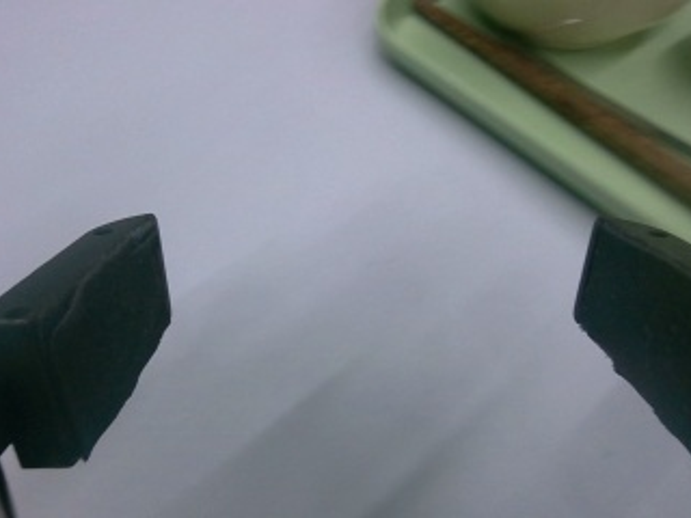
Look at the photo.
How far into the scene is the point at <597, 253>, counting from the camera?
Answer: Approximately 8.9 centimetres.
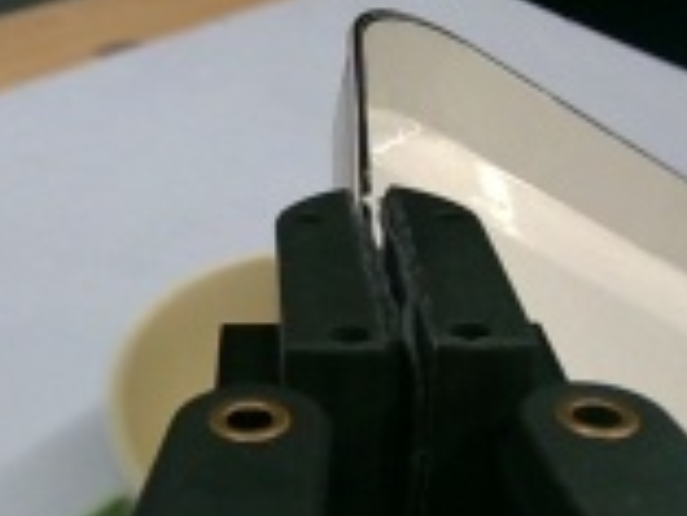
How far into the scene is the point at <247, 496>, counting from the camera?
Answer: Approximately 6.7 centimetres.
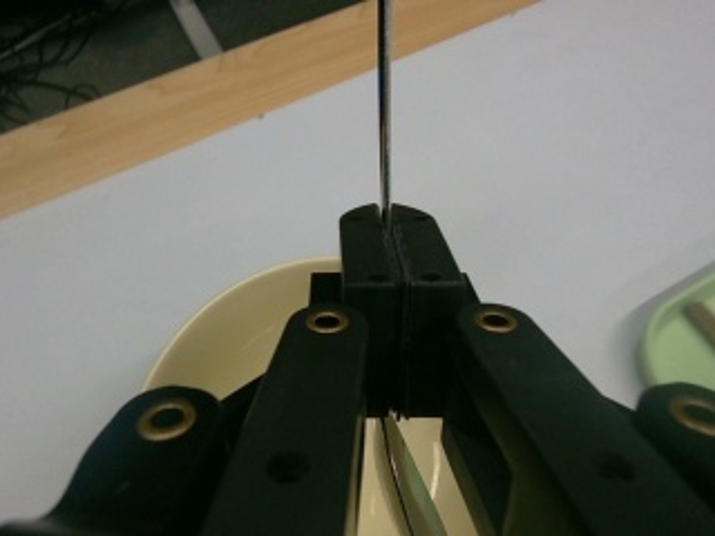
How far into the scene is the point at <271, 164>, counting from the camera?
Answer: Approximately 28.3 centimetres.
